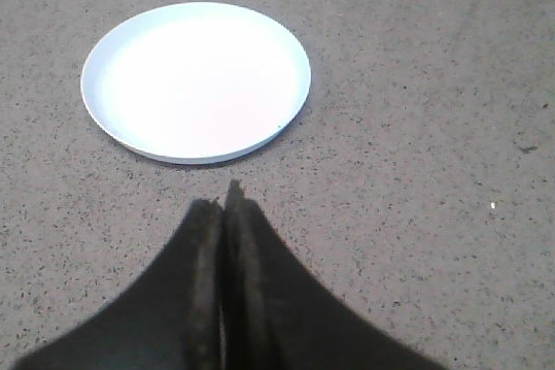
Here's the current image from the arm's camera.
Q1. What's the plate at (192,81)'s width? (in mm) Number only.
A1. 181

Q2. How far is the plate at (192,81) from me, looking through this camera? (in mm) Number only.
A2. 428

